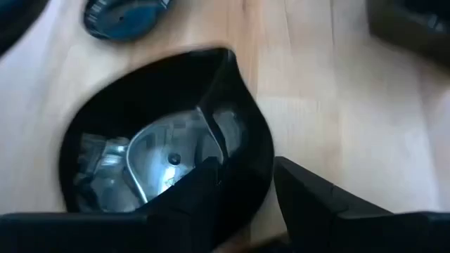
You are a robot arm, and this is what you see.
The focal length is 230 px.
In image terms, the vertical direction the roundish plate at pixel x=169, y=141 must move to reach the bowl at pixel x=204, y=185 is down.
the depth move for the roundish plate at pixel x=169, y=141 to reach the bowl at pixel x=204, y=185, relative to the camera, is closer
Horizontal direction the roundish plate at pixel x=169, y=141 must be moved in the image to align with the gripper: right.
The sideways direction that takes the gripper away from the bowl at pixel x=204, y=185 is right.
